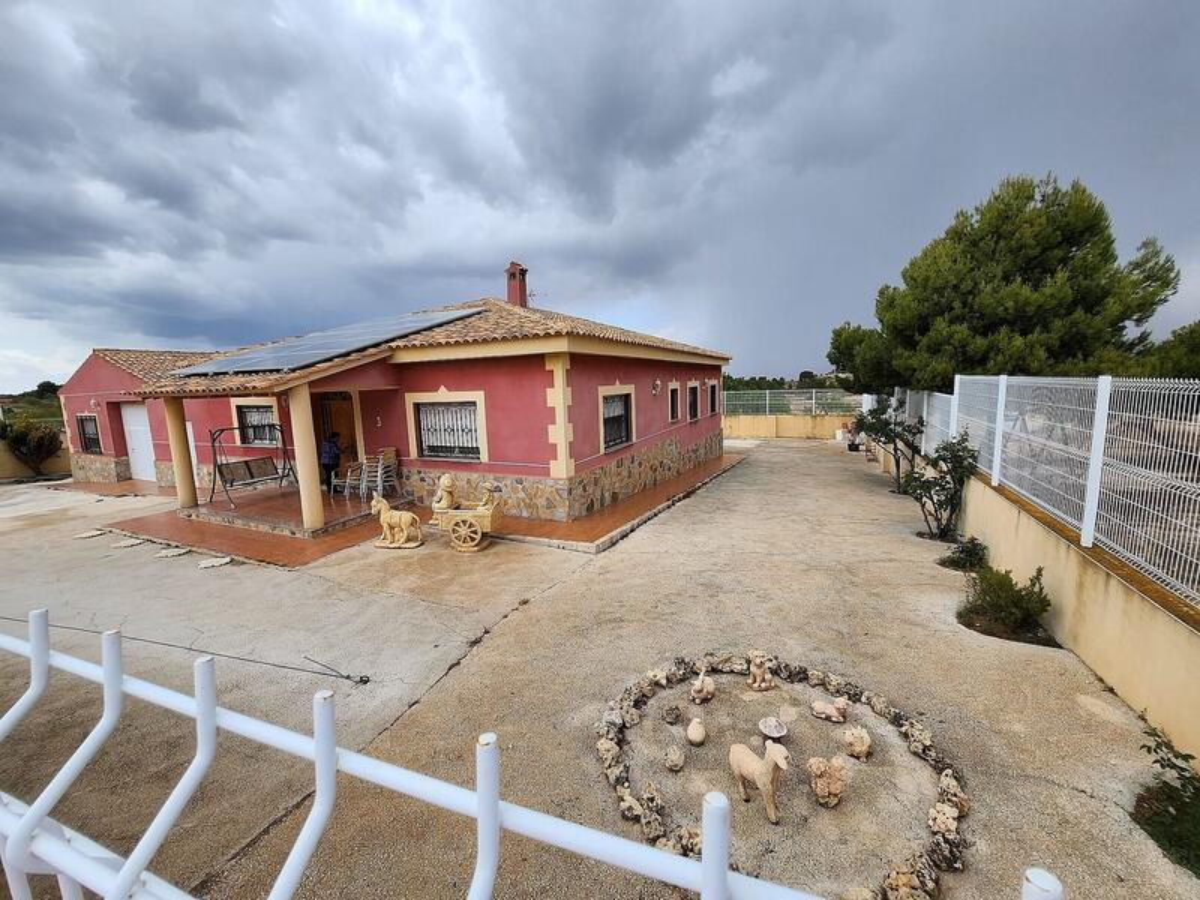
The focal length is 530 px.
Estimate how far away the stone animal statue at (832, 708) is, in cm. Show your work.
Edges: (810, 704), (849, 704)
Real size ≈ 26.7 cm
Apparent size = 849 − 810 = 39 px
Distance = focal length × real size ÷ apparent size = 530 × 26.7 ÷ 39 = 362.8 cm
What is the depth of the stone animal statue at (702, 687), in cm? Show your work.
Edges: (702, 670), (702, 704)
Real size ≈ 24.6 cm
Apparent size = 704 − 670 = 34 px
Distance = focal length × real size ÷ apparent size = 530 × 24.6 ÷ 34 = 383.5 cm
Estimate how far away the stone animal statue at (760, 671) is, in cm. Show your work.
Edges: (760, 651), (760, 690)
Real size ≈ 30.9 cm
Apparent size = 690 − 651 = 39 px
Distance = focal length × real size ÷ apparent size = 530 × 30.9 ÷ 39 = 419.9 cm
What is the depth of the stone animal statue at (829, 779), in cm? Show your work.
Edges: (826, 758), (826, 808)
Real size ≈ 27.5 cm
Apparent size = 808 − 758 = 50 px
Distance = focal length × real size ÷ apparent size = 530 × 27.5 ÷ 50 = 291.5 cm
